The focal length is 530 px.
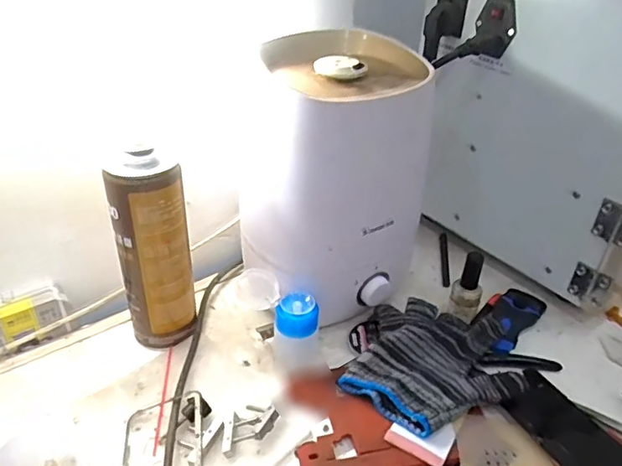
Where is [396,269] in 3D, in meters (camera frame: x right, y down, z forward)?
(0.090, 0.039, 0.562)

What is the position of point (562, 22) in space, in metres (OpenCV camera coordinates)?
(0.233, -0.196, 0.493)

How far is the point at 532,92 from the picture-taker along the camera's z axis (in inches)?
21.34

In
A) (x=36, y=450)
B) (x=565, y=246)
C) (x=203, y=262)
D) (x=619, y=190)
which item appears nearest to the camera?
(x=36, y=450)

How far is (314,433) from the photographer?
46.2 centimetres

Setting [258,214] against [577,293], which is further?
[577,293]

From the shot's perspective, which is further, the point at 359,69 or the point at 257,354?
the point at 257,354

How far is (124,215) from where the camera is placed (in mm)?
448

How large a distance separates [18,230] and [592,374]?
579 mm

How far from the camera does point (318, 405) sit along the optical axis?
0.481 metres

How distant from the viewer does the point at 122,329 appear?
0.550 meters

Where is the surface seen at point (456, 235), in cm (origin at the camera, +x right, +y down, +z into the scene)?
(18.8, 0.4, 68.6)

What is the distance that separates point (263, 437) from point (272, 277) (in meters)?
0.149

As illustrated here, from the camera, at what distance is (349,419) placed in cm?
46.6

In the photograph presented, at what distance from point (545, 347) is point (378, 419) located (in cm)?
20.9

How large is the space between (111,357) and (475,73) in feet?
1.596

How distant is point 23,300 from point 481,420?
0.442 metres

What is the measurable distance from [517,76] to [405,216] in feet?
0.620

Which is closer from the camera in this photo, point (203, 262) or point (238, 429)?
point (238, 429)

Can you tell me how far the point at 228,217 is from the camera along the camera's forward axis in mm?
614

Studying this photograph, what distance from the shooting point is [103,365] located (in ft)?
1.706

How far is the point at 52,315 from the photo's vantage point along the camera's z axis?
0.527 metres

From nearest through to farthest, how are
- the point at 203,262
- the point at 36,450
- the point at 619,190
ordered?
the point at 36,450
the point at 619,190
the point at 203,262
